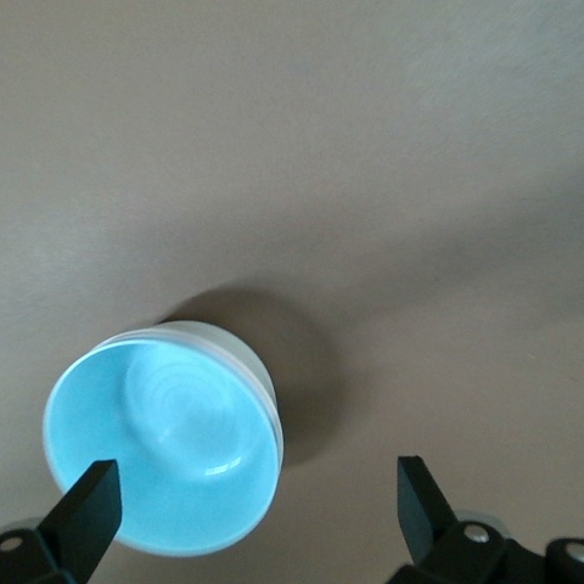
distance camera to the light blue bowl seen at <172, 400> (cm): 26.5
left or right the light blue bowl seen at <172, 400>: left
